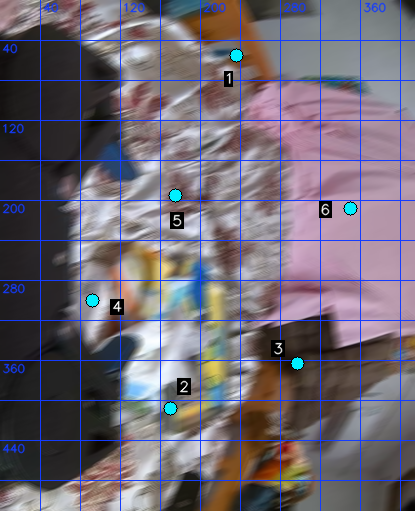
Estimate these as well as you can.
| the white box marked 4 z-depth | 26 cm |
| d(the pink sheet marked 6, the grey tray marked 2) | 110 cm |
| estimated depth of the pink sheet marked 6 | 95 cm |
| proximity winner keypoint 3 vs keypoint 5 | keypoint 5 |
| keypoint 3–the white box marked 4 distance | 79 cm |
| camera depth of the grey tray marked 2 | 38 cm |
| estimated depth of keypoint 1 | 56 cm |
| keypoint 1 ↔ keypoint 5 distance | 59 cm |
